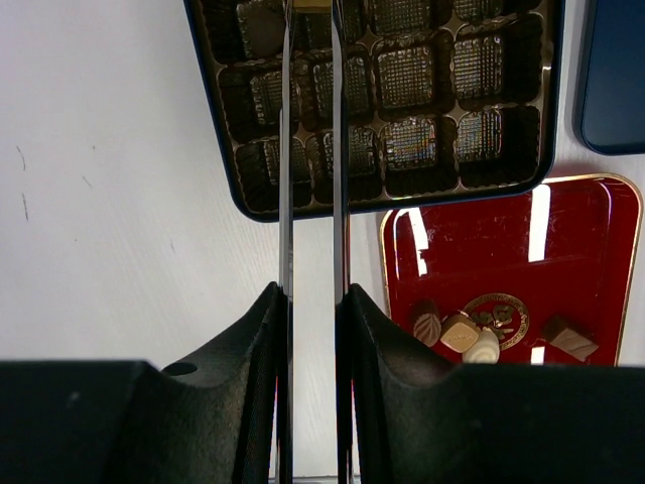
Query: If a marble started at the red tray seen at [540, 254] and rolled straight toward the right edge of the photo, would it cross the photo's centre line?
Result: No.
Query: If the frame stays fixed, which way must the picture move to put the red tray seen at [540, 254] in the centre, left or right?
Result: Left.
